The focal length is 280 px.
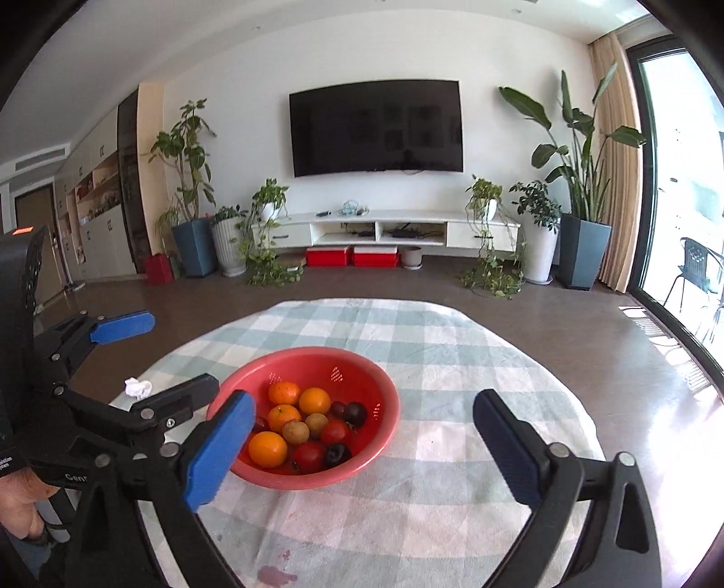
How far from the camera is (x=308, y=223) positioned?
91.81 inches

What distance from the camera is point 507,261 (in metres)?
2.266

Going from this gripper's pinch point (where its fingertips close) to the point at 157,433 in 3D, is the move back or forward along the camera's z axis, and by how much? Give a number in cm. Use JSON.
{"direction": "back", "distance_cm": 5.2}

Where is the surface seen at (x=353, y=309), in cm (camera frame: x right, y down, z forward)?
(-1.9, -0.9, 54.2)

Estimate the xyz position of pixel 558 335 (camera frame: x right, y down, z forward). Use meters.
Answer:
(1.169, 0.129, 1.364)

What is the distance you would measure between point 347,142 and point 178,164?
1781 millimetres

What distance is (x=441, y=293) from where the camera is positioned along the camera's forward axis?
1941 mm

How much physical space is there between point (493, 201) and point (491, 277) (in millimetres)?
645

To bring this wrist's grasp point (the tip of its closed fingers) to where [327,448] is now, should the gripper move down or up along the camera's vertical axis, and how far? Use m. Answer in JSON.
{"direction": "down", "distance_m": 0.088}

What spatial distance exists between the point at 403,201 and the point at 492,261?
98.7 centimetres

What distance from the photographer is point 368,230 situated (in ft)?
8.341

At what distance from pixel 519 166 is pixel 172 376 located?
2.849 meters

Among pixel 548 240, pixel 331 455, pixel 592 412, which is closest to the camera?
pixel 331 455

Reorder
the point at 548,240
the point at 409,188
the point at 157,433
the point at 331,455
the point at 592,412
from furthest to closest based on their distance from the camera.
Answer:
the point at 409,188 > the point at 548,240 > the point at 592,412 > the point at 331,455 > the point at 157,433

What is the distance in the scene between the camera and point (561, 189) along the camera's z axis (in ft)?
6.607

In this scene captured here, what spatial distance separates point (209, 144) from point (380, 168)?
188.7 cm

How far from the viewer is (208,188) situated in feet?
7.524

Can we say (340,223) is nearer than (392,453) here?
No

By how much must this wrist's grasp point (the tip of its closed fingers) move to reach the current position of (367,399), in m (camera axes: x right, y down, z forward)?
(0.004, 0.055, 0.161)

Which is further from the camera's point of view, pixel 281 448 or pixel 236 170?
pixel 236 170

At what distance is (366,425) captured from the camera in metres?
0.270

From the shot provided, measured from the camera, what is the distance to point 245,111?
206.6 cm

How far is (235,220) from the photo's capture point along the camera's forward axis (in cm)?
234.1

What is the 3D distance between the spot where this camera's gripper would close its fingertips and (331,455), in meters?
0.134

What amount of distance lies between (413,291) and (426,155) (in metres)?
1.255

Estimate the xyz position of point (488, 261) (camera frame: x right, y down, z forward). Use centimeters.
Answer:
(104.2, -43.7, 211.4)
